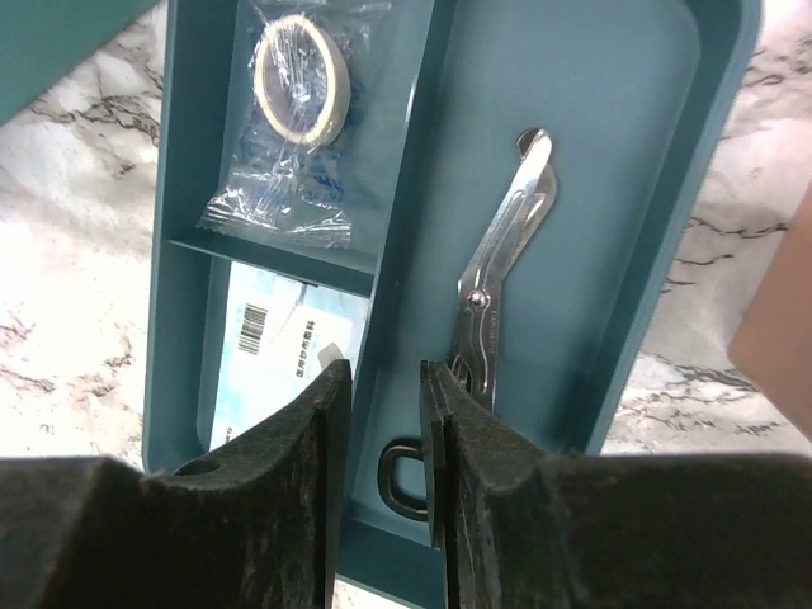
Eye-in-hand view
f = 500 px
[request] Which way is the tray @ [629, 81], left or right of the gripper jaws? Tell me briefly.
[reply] For the tray @ [629, 81], it's right.
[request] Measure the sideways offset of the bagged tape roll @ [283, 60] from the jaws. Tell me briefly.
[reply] That's 31 millimeters to the left.
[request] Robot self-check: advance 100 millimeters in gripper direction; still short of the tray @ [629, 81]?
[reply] No.
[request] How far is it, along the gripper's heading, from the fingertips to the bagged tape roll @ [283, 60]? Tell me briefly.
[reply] About 78 millimeters, forward only.
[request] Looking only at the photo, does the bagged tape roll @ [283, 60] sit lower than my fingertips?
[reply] No.
